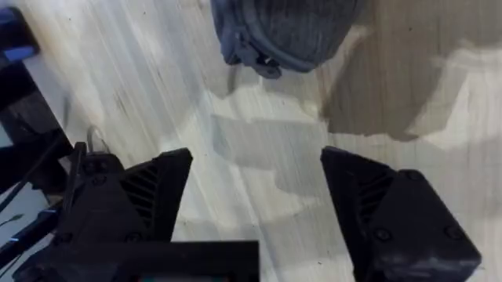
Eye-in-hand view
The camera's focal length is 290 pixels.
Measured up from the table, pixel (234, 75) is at 0.000 meters.
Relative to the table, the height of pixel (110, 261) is 0.169 meters.
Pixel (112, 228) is 0.156 meters above the table.
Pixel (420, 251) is 0.130 meters above the table.
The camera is 0.204 meters above the table.
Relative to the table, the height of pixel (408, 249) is 0.130 meters.
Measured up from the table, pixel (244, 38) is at 0.071 meters.
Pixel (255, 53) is 0.065 meters above the table.
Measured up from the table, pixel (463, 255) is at 0.127 meters.
